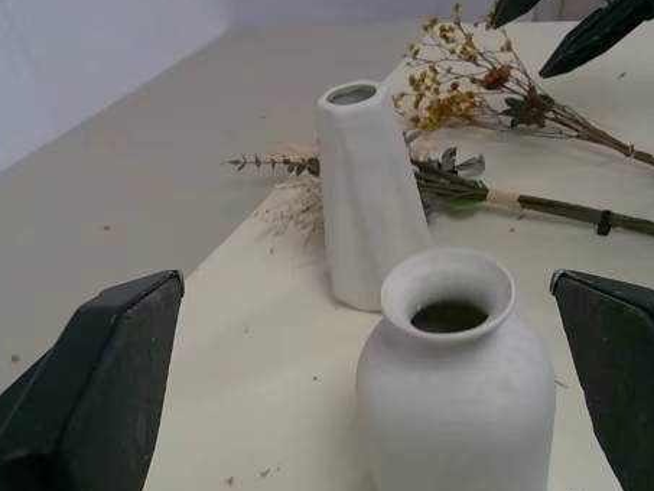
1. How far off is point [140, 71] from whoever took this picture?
83.7 cm
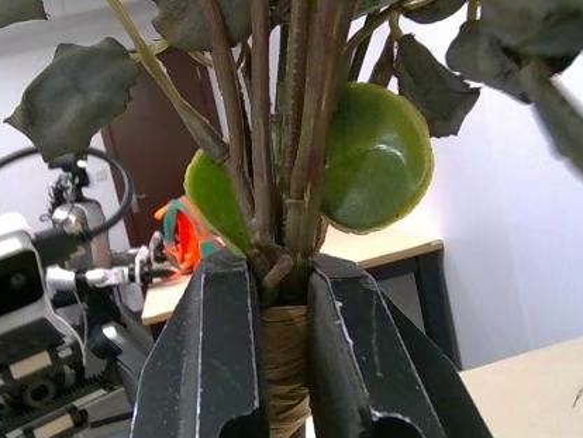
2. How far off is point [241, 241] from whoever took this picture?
9.6 cm
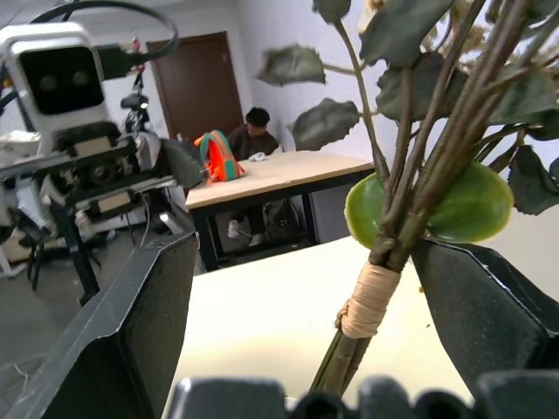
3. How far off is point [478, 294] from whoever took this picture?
7.4 cm
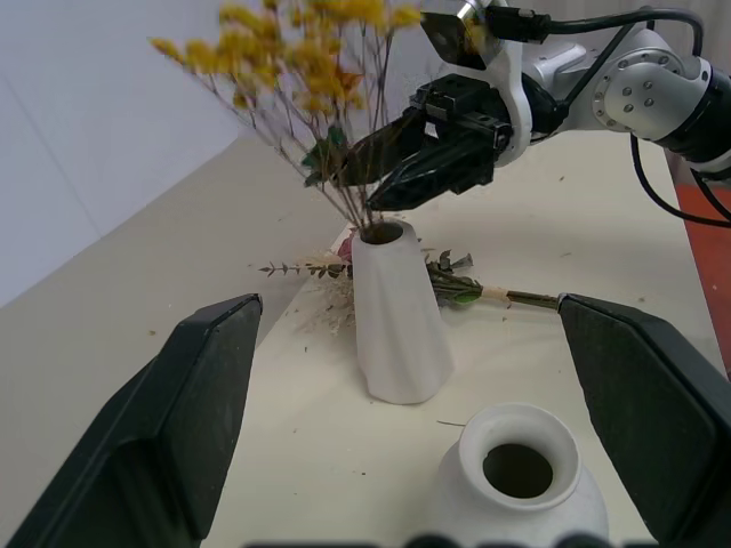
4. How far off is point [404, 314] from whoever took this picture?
31.2 cm
